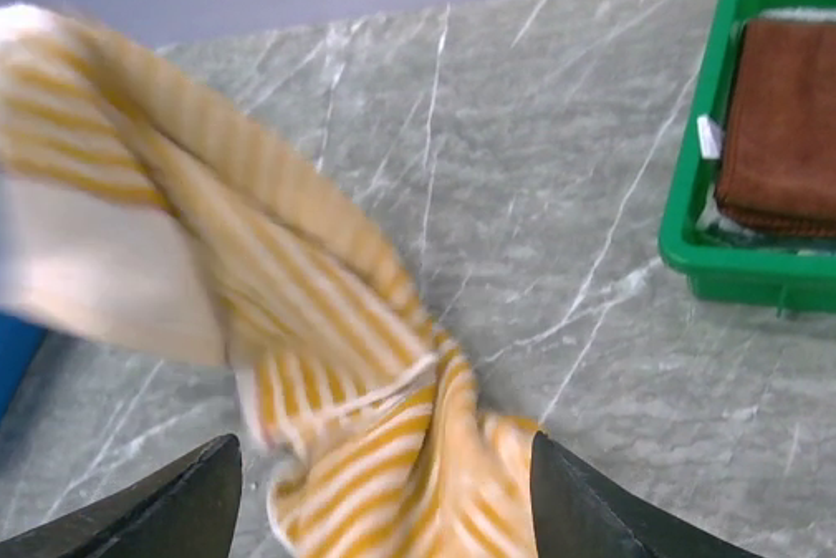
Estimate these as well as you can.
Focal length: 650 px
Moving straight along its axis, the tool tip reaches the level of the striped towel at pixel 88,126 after 25 cm.
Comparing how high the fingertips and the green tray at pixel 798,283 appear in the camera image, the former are lower.
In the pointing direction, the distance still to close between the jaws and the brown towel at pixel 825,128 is 24 cm.
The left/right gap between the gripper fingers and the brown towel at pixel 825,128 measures 23 cm right.
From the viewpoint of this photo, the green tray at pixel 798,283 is 31 cm away.
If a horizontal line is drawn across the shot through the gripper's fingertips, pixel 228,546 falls below it.
